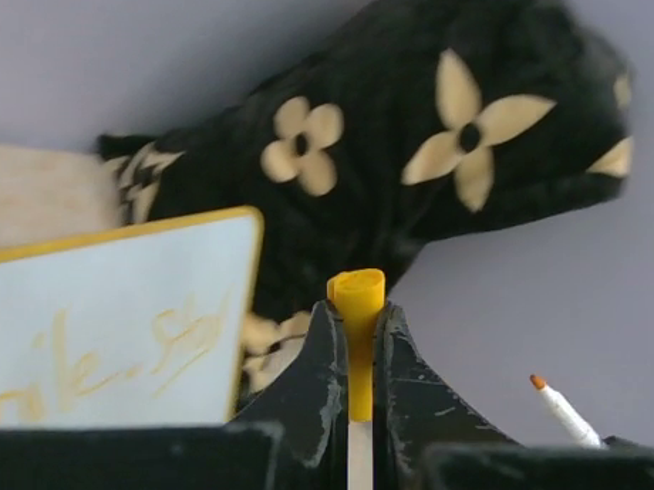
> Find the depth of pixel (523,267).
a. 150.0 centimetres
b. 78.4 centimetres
b
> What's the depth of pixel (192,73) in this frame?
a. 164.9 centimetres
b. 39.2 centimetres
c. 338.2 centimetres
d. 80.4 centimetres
d
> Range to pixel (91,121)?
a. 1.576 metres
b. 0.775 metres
b
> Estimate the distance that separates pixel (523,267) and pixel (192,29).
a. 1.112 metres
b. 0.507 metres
b
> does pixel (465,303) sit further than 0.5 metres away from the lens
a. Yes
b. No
a
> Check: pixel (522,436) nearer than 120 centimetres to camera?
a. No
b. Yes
b
